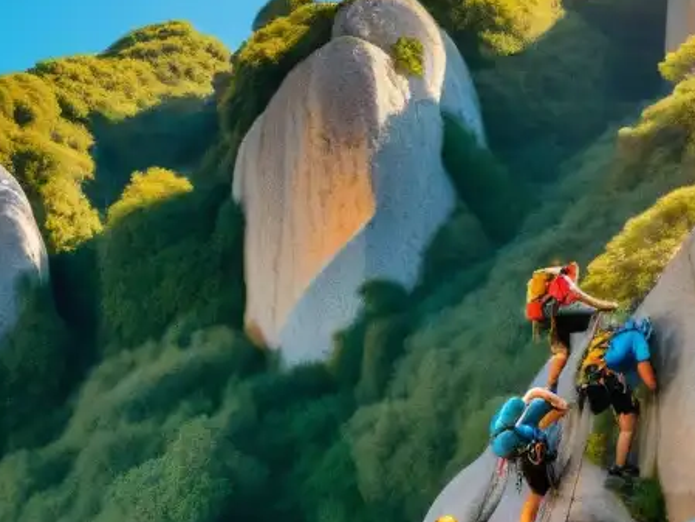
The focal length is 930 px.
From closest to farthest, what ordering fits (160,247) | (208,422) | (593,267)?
(593,267), (208,422), (160,247)

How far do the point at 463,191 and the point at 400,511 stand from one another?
12.5 meters

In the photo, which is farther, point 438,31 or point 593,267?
point 438,31

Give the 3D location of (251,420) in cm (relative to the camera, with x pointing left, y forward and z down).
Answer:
(257, 2455, 428)

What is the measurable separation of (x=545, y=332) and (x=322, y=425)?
1034 centimetres

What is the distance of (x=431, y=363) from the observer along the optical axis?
75.0 feet

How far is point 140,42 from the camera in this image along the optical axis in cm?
5456

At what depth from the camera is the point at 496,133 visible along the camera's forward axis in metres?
34.1

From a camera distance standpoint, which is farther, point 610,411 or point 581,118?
point 581,118

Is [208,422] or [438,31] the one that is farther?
[438,31]

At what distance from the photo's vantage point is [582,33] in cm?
3912

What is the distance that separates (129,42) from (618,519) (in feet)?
161

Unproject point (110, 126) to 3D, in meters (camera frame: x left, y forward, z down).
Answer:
(10.50, 42.41, -5.83)

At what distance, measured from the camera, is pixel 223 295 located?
98.5 ft

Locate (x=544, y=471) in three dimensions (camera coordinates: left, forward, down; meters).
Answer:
(-2.50, 11.54, 2.67)

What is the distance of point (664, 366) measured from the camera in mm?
11999

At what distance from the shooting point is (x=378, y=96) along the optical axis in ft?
95.8

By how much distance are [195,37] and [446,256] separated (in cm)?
3416

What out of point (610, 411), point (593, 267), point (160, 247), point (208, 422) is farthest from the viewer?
point (160, 247)

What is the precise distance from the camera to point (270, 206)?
97.2 feet

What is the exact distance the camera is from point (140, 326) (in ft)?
99.7

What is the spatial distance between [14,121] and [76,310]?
1016cm

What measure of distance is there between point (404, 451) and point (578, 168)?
46.9 ft
